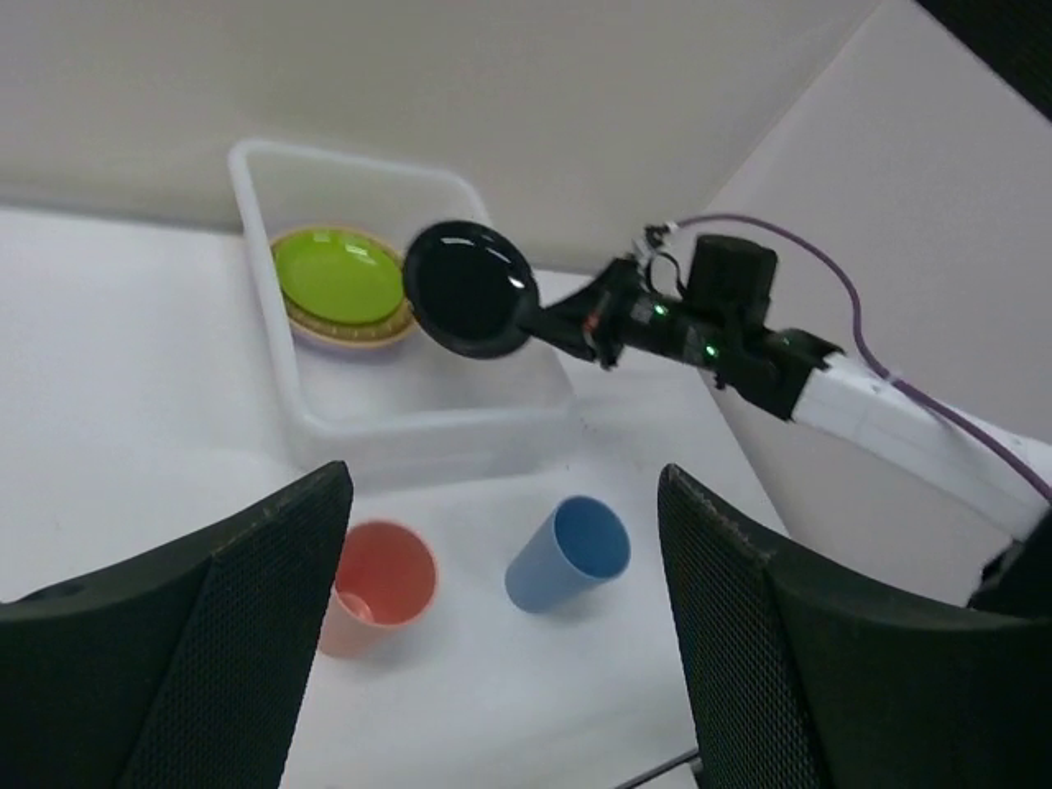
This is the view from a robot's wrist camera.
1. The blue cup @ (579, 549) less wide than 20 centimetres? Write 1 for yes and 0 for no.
1
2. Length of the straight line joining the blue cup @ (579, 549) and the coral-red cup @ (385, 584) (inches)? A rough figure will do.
8 inches.
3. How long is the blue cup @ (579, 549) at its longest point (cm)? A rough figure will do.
14 centimetres.
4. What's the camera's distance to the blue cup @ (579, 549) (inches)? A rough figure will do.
26 inches.
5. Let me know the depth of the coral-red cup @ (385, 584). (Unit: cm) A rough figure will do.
57 centimetres.
